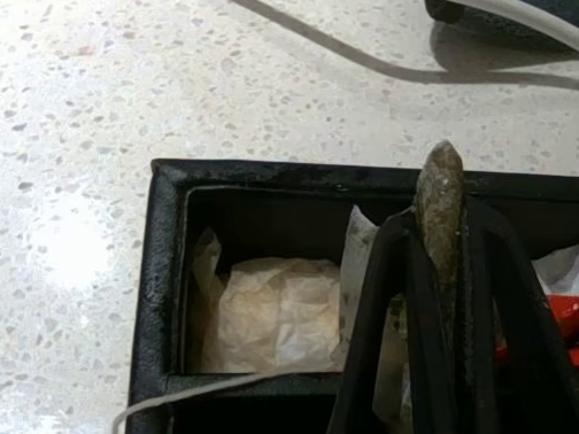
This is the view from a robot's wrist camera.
Is pixel column 313, row 286 set back farther from the camera than pixel column 26, row 36? Reply YES or NO. -> NO.
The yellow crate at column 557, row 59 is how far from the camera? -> Not in frame.
